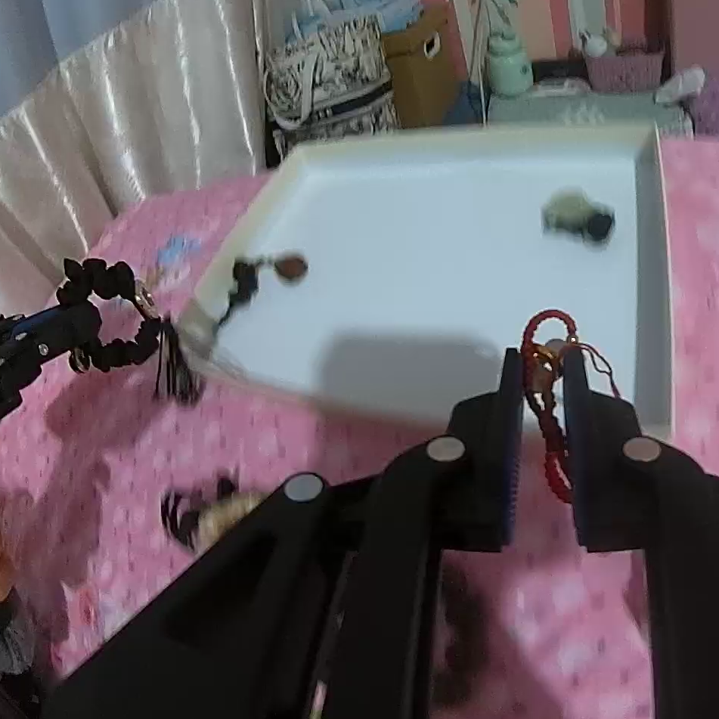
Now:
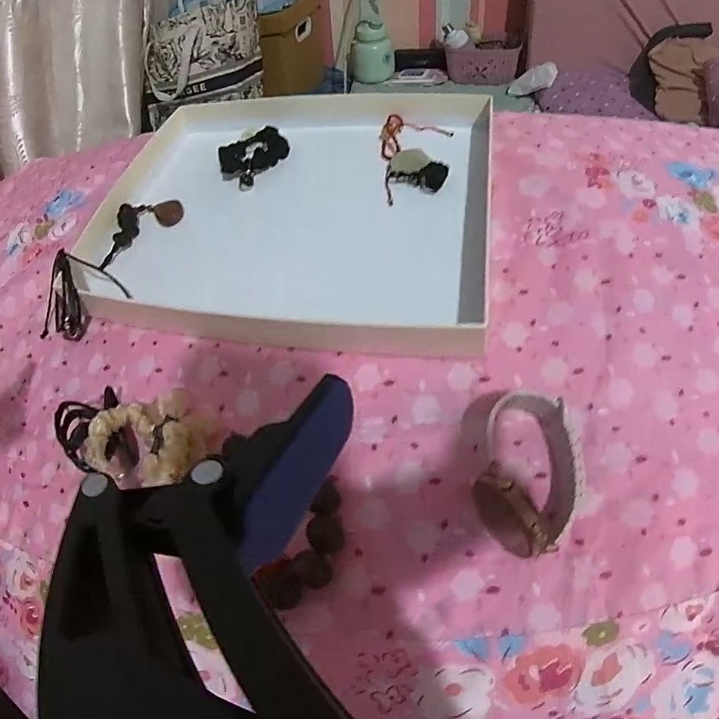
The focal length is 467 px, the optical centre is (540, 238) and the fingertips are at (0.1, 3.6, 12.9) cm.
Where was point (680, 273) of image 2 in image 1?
out of view
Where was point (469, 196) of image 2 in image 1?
[641, 249]
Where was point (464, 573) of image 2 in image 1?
[616, 696]
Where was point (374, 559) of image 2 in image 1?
[519, 679]
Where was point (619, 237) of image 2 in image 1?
out of view
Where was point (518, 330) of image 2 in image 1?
[703, 425]
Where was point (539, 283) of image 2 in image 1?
out of view
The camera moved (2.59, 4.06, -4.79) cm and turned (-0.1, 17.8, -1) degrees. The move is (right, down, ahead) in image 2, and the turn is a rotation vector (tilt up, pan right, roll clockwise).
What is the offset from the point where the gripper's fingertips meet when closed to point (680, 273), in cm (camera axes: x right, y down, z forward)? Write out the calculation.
Same point in image 1: out of view, so can't triangulate
Depth ≈ 32.0 cm
Right of the camera ≈ 9.9 cm
Down from the camera ≈ 2.5 cm
From the fingertips = (right, down, depth) - fingertips = (9.9, 2.5, 32.0) - (0.1, 3.6, 12.9) = (9.8, -1.1, 19.1) cm
Between the fingers? no
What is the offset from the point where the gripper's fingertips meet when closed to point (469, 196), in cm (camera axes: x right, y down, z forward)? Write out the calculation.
Same point in image 1: (641, 249)
Lens distortion: small
With the camera's turn undone = (641, 249) rotated by (0.1, -17.8, 1) degrees = (494, 248)
Disparity in y = 248 - 196 = 52 px
Pixels from centre = 248 - 238 = 10 px
Depth = (focal length * move down - pixels from centre * move ahead) / disparity = (467 * 4.06 - 10 * (-4.79)) / 52 = (1896.02 - (-47.9)) / 52 = 1943.92 / 52 = 37.4 cm
Right of the camera = (x - centre x) * depth / focal length = (469 - 540) * 37.4 / 467 = -5.7 cm
Down from the camera = (y - centre y) * depth / focal length = (196 - 238) * 37.4 / 467 = -3.4 cm
From the fingertips = (right, down, depth) - fingertips = (-5.7, -3.4, 37.4) - (0.1, 3.6, 12.9) = (-5.8, -7.0, 24.5) cm
Between the fingers? no
